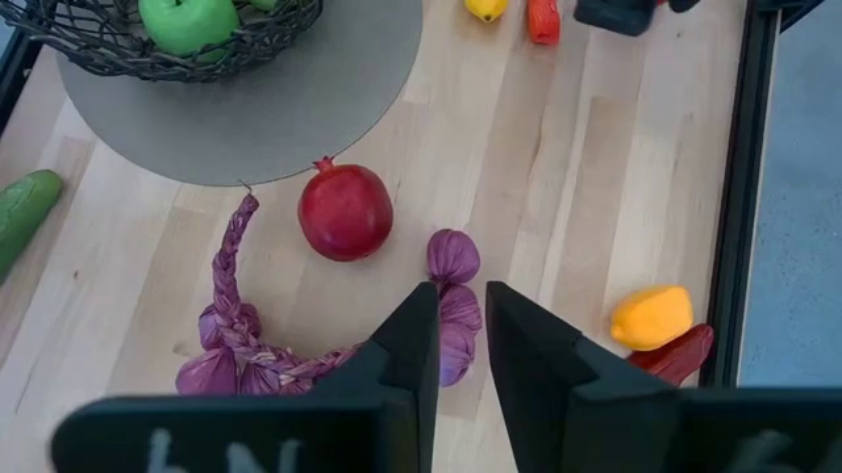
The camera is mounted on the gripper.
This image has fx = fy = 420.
Q1. Would the pomegranate survive a crop that discards everything to the left of the gripper?
A1. no

Q2. If the items were listed from top to bottom as they appear in the image, would the pomegranate come after the purple braid?
A2. no

Q3. Would swinging the camera right bring the purple braid closer to the middle of the image?
A3. no

Q4. Going from the top of the image toward the bottom, which do you get to later: the pomegranate or the purple braid?
A4. the purple braid

